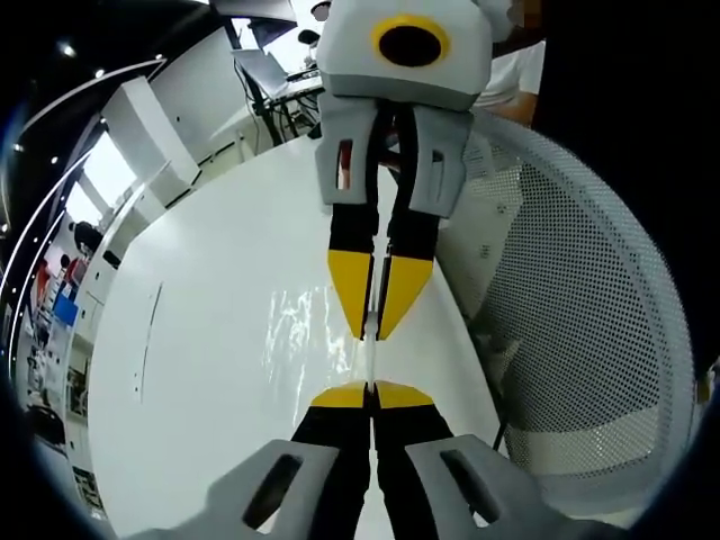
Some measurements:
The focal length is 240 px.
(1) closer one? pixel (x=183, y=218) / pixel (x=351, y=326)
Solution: pixel (x=351, y=326)
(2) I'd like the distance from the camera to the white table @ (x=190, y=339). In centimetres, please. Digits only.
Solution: 30.3
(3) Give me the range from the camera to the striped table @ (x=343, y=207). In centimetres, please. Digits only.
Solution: No striped table in view
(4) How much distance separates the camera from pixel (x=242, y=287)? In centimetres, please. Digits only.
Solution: 33.7
